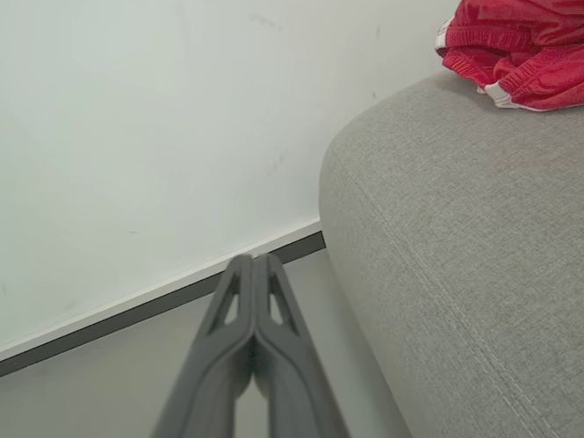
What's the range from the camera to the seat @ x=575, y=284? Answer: 9 in.
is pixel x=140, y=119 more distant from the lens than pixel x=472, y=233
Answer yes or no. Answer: Yes.
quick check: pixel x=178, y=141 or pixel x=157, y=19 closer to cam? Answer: Pixel x=157, y=19.
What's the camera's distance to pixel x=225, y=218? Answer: 31 in.
